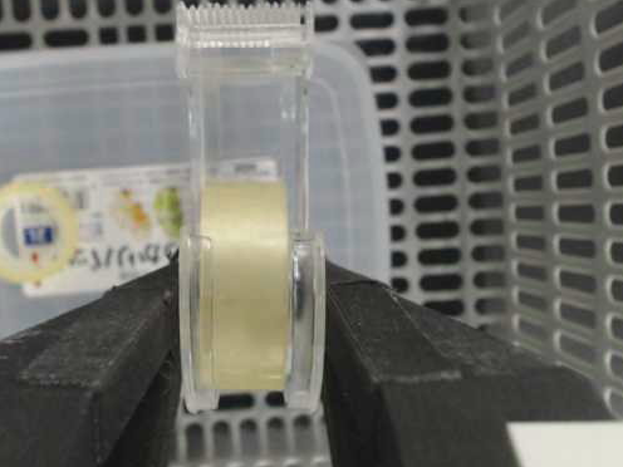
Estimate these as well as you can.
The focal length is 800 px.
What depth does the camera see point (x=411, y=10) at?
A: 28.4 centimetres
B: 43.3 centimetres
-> B
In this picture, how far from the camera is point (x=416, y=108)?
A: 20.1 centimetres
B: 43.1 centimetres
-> B
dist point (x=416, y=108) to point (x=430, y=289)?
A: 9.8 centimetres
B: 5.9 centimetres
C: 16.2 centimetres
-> A
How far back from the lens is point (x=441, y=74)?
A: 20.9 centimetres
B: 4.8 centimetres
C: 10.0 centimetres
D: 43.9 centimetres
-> D
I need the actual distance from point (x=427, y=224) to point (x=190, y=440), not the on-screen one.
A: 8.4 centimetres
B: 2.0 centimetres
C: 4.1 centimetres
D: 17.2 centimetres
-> D
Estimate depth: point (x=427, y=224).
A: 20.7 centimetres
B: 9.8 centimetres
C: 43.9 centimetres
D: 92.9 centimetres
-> C
